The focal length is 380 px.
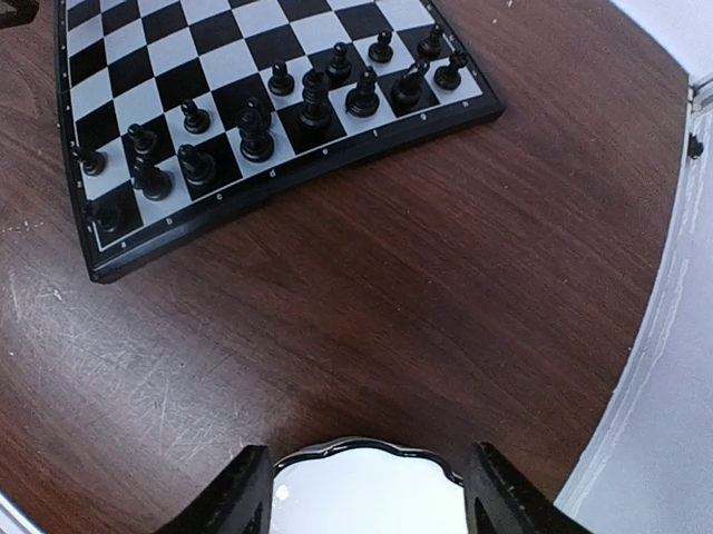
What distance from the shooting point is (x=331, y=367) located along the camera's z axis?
0.670 feet

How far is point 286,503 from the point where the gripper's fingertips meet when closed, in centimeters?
9.4

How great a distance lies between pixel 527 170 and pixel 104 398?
0.312m

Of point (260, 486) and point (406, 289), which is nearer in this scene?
point (260, 486)

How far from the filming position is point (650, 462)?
0.193m

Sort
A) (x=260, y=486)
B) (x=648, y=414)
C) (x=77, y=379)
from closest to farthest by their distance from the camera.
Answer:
(x=260, y=486)
(x=77, y=379)
(x=648, y=414)

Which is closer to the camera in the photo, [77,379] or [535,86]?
[77,379]

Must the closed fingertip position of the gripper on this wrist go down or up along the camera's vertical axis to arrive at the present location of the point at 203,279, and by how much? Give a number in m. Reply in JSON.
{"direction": "up", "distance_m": 0.046}

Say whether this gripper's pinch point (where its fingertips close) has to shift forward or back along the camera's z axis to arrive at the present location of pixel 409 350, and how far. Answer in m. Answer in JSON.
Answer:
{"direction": "forward", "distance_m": 0.118}

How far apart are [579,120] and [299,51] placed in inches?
8.41

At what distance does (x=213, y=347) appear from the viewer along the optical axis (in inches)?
7.80

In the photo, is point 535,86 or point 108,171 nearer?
point 108,171

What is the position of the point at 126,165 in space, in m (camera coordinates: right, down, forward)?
(-0.139, -0.058, 0.188)

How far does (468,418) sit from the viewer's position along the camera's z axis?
0.685 feet

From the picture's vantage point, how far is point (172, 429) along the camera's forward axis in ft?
0.620

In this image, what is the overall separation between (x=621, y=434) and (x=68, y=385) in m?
0.385

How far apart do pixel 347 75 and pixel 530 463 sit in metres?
0.274

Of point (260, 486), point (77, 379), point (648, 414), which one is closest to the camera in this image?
point (260, 486)

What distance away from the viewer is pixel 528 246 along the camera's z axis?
8.95 inches

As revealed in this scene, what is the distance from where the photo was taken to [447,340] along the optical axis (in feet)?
0.699

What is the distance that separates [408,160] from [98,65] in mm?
227

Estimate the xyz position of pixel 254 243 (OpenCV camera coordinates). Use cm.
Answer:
(-6.1, -1.2, 20.8)

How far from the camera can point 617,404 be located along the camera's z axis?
223 mm

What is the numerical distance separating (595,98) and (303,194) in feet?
0.825

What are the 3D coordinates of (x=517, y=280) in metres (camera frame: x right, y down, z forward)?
(0.097, 0.010, 0.223)

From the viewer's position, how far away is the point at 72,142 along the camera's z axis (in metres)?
0.185

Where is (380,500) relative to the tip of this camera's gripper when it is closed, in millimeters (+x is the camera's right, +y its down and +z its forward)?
(7, 60, 67)
